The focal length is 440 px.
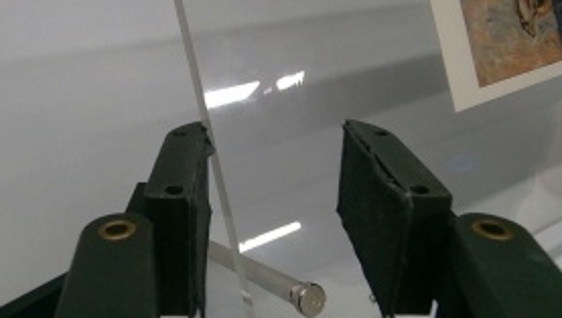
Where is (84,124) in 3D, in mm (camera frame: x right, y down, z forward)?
(-86, -15, 183)

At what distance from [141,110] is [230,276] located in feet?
0.28

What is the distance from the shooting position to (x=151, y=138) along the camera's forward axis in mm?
188

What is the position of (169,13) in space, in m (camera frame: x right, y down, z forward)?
(-0.064, -0.084, 0.243)

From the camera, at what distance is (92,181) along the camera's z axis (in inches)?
6.62

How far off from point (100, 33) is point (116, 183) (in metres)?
0.10

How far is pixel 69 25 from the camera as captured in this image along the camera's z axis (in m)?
0.22

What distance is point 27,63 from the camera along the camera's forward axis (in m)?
0.19

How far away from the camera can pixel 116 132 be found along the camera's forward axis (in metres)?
0.18

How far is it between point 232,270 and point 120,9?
161 mm

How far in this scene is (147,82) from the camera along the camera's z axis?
207mm

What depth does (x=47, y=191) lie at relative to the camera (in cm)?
16.0

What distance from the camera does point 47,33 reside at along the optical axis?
209 mm

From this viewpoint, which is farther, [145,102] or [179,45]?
[179,45]

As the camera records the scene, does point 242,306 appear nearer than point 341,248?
Yes

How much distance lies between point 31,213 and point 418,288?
0.14 metres

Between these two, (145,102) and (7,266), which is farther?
(145,102)
